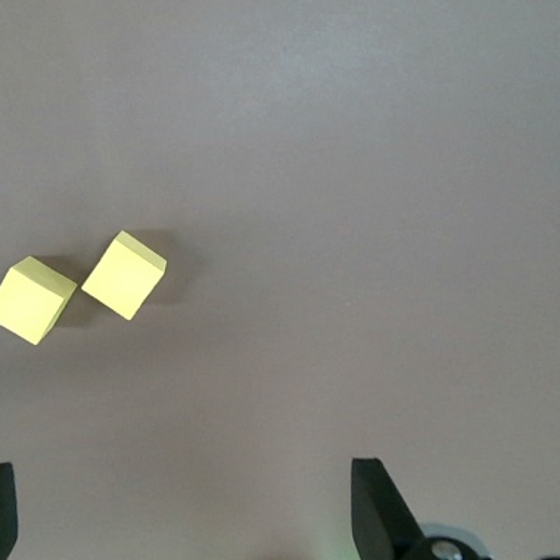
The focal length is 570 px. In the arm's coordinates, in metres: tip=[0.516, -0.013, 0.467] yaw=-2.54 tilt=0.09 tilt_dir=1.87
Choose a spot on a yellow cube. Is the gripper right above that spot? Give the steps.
Yellow cube: pixel (127, 271)
Going straight down, the gripper lands at: (218, 230)
Error right in the image ≈ -0.091 m
Error up in the image ≈ -0.031 m
Image right, in the arm's axes = (cos(yaw), sin(yaw)) = (cos(-2.54), sin(-2.54)) = (-0.824, -0.566)
Image up, in the arm's axes = (-sin(yaw), cos(yaw)) = (0.566, -0.824)
Move = error right × image right + error up × image up = -0.091 × (-0.824, -0.566) + (-0.031) × (0.566, -0.824) = (0.057, 0.077) m
New position = tip + move = (0.516, -0.013) + (0.057, 0.077) = (0.573, 0.064) m
Length of the move = √(0.057² + 0.077²) = 0.096 m
Lined up (within 0.02 m)? 0.096 ≥ 0.02, so no
